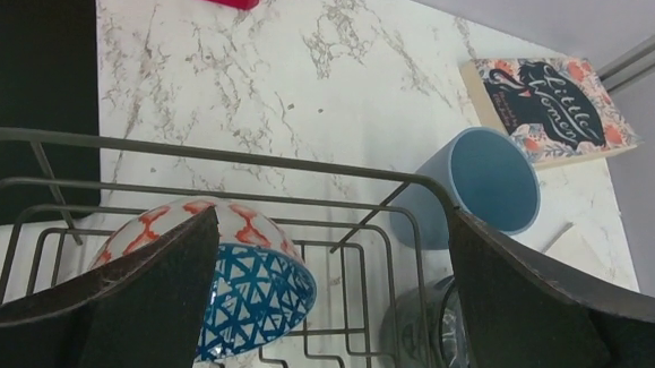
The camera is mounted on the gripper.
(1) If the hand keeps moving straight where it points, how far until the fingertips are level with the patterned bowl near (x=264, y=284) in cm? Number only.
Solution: 4
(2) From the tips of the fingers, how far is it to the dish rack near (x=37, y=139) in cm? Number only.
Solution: 14
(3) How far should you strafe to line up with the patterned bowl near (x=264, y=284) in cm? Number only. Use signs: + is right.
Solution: -4
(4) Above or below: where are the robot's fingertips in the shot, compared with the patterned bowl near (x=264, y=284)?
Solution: above
